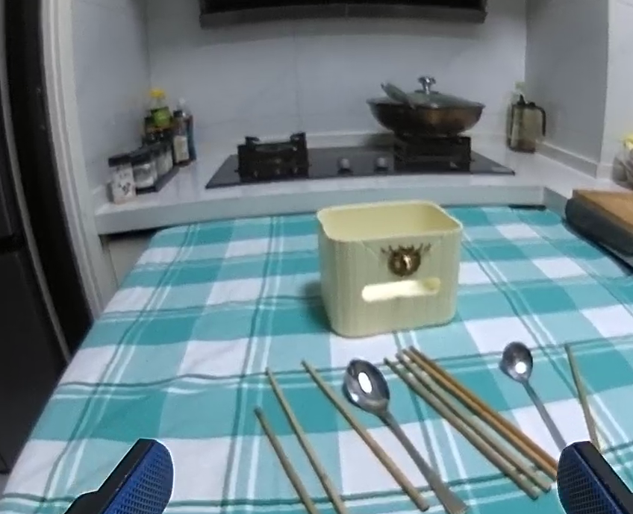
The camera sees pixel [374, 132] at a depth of 148.1 centimeters.
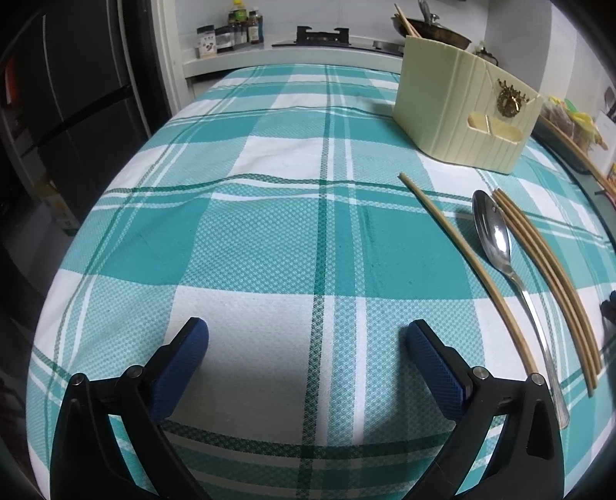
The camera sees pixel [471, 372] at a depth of 6.2 centimeters.
